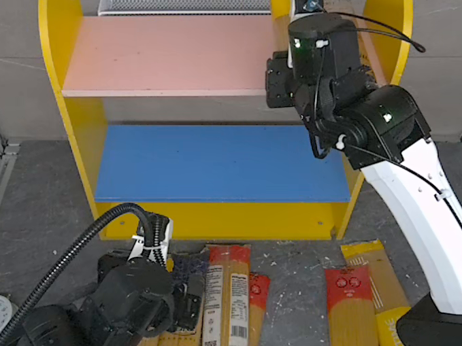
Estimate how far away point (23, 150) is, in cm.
124.0
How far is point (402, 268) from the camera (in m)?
1.008
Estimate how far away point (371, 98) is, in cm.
50.6
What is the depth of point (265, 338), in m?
0.912
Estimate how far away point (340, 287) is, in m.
0.945
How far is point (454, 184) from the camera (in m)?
1.152
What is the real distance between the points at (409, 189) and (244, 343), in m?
0.469
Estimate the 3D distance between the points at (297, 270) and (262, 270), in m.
0.070
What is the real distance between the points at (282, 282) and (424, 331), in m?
0.451
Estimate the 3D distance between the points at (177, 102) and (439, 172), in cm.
75.4
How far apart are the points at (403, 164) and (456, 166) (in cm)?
81.7
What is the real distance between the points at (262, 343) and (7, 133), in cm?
82.2
